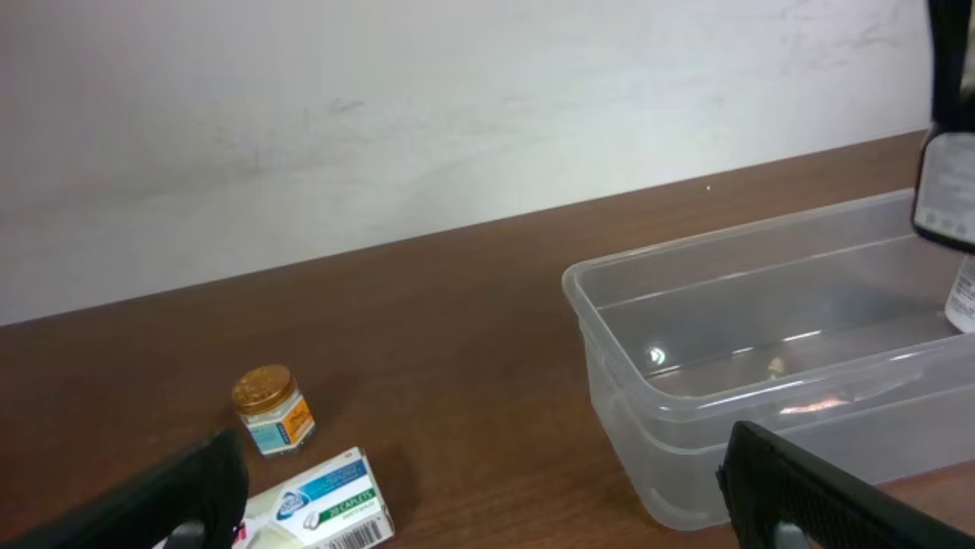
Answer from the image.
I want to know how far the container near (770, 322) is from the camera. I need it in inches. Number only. 13.6
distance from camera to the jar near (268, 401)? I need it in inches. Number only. 12.3
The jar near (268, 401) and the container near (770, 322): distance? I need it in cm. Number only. 34.2
